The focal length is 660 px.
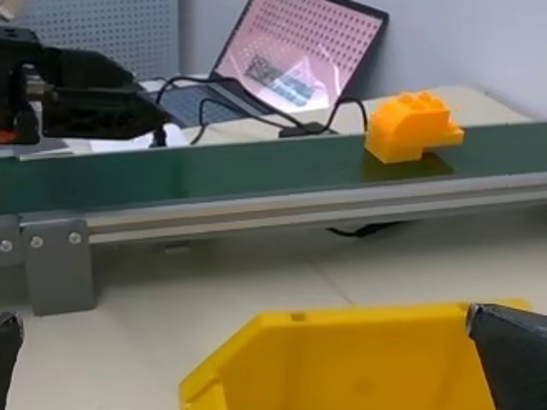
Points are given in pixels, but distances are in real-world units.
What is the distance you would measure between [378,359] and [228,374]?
7.6cm

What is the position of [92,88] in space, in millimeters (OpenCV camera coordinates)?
(-111, -71, 399)

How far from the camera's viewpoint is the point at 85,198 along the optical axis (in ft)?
1.36

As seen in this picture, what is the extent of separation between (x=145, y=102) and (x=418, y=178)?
20.2cm

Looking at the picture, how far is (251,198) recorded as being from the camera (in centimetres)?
43.6

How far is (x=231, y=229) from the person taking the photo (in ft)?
1.45

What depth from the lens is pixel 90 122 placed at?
0.40 meters

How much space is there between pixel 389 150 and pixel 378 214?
0.170 ft

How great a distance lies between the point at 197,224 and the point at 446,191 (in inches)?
7.27

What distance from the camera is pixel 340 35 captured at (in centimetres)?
115.2

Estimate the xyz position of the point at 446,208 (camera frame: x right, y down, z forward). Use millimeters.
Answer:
(125, 4, 504)

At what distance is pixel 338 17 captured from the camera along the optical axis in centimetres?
116.9

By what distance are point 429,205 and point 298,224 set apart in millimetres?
101

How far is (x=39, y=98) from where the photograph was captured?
366mm

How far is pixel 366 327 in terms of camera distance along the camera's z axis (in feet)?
1.06

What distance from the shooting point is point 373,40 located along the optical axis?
1.09 meters

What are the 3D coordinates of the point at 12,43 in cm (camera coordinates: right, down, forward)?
(-14.8, -9.2, 36.5)

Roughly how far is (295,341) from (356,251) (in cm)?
22.0
